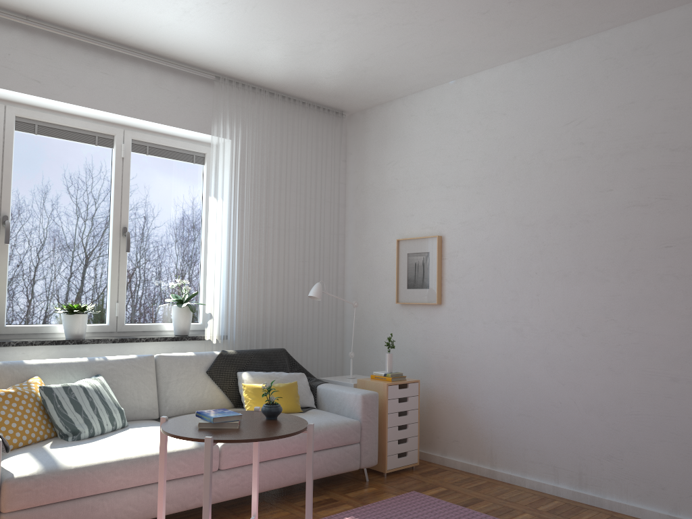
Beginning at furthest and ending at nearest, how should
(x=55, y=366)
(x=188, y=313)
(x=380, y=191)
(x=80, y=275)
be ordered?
(x=380, y=191), (x=188, y=313), (x=80, y=275), (x=55, y=366)

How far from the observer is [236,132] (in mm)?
4600

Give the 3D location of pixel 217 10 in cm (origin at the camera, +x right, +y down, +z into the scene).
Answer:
(-76, -153, 354)

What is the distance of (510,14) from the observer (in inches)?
139

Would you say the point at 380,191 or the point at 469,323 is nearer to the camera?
the point at 469,323

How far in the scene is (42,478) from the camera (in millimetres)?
2639

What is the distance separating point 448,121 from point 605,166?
1.32 meters

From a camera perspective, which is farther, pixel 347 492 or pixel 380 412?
pixel 380 412

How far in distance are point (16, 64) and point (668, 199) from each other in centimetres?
394

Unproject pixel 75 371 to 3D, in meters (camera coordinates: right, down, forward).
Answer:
(-1.57, 0.59, 3.49)

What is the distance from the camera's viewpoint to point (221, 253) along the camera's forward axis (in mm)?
4470

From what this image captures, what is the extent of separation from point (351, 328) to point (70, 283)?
232cm

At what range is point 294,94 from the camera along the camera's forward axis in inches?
195

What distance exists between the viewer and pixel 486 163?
170 inches

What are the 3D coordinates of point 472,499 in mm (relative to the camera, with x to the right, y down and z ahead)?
(783, 1415, 3701)

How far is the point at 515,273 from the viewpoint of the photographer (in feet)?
13.5

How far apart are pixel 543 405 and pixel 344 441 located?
132cm

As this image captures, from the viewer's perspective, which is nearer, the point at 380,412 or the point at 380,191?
the point at 380,412

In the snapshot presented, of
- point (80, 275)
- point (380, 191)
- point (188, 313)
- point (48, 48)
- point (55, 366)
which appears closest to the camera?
point (55, 366)

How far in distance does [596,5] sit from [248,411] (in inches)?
115

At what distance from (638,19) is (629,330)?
6.05 ft

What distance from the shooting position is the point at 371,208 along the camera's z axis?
204 inches

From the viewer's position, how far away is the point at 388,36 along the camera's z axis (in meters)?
3.85
